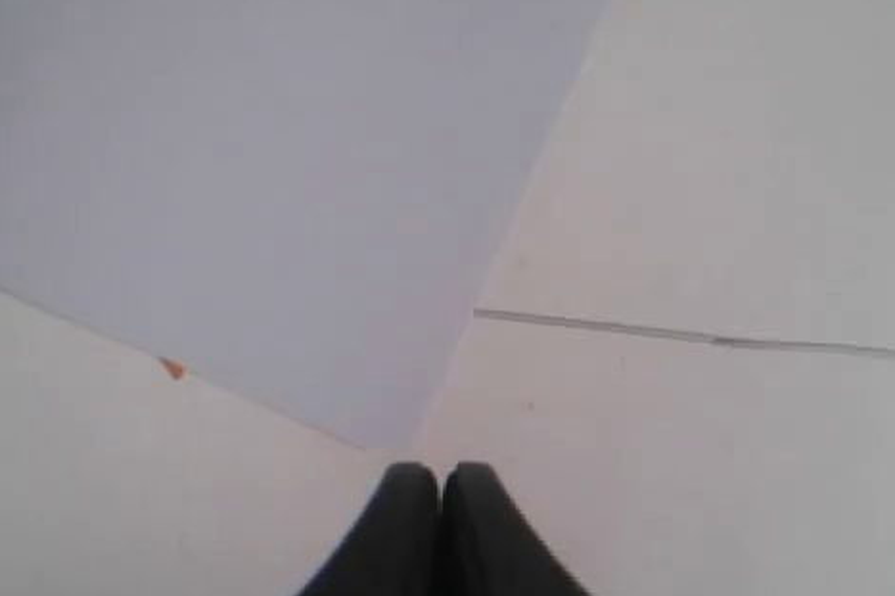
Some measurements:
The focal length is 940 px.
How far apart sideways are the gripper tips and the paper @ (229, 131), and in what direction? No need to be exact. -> left 7 centimeters
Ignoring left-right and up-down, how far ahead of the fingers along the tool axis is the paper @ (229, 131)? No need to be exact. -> roughly 25 centimeters
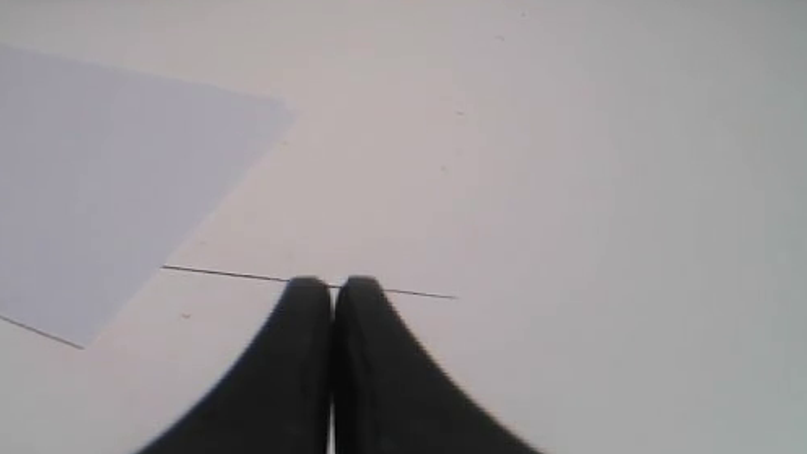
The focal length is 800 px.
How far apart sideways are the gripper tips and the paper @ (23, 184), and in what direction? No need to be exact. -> left 16 centimeters
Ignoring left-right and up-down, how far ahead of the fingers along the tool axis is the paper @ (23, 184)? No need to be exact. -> roughly 31 centimeters
